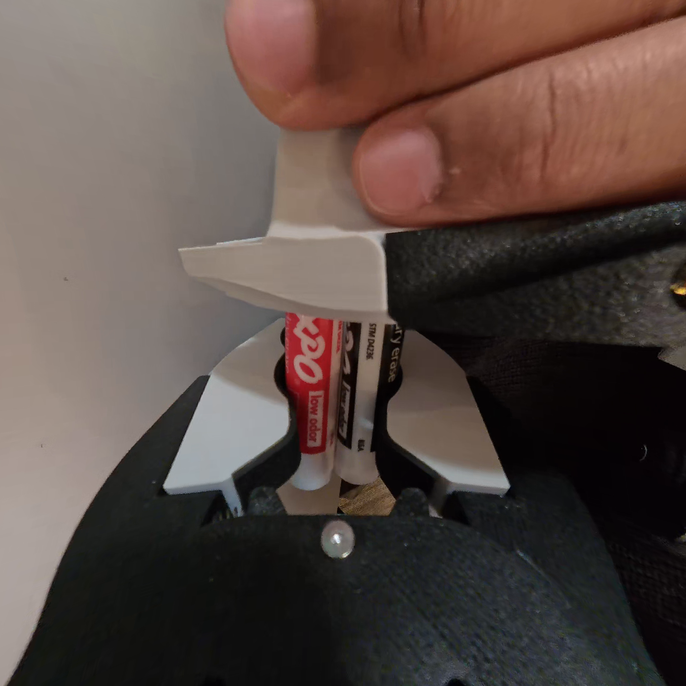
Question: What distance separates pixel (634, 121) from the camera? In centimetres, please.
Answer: 3.2 centimetres

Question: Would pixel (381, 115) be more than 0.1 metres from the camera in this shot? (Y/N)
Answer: N

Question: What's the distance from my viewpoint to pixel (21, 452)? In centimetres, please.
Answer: 10.8 centimetres

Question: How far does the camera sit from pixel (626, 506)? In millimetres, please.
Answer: 94 millimetres

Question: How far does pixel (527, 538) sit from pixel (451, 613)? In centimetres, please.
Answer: 2.2 centimetres

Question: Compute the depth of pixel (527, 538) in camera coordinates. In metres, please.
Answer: 0.054 metres

